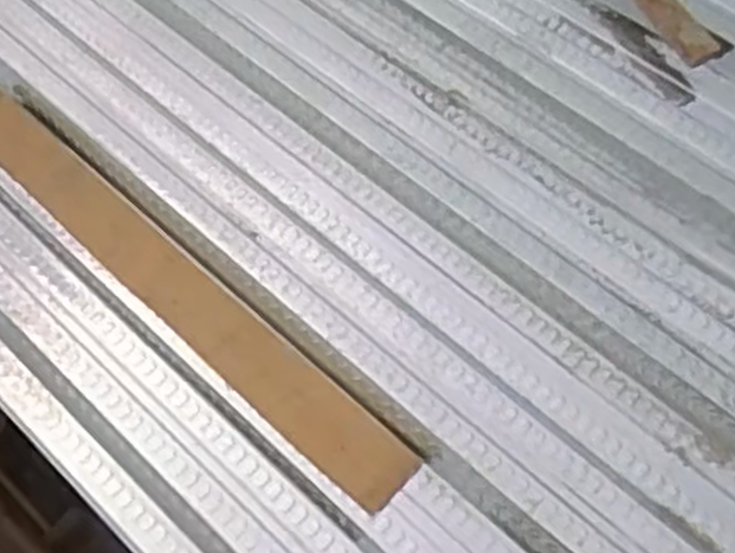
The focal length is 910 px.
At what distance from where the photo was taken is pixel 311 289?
1497mm

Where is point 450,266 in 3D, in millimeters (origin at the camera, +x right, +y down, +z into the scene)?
(141, -18, 1561)

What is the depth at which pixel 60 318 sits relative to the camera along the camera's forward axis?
57.05 inches

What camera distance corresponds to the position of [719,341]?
4.820 ft

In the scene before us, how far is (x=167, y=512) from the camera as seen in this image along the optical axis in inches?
52.99

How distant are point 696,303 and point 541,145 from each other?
400 mm

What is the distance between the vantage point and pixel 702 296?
5.014ft

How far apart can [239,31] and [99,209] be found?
1.533 ft

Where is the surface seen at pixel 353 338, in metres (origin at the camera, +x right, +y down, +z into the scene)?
(-0.023, 0.097, 1.453)

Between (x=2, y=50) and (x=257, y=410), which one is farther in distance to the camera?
(x=2, y=50)

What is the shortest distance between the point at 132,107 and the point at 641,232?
93.9 cm

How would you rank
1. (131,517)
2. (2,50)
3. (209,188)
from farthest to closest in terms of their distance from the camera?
(2,50) → (209,188) → (131,517)

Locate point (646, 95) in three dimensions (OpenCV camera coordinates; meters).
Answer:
(0.524, -0.342, 1.737)

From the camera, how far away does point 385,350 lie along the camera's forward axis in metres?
1.447

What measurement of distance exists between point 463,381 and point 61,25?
108.9 centimetres

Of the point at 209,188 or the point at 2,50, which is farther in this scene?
the point at 2,50

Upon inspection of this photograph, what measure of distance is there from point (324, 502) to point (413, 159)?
2.039 ft

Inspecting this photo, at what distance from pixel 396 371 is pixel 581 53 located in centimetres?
76.6

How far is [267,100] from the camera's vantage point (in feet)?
5.683

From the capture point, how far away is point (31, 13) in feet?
5.978

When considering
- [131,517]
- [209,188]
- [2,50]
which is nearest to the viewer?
[131,517]

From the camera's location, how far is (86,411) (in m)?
1.411
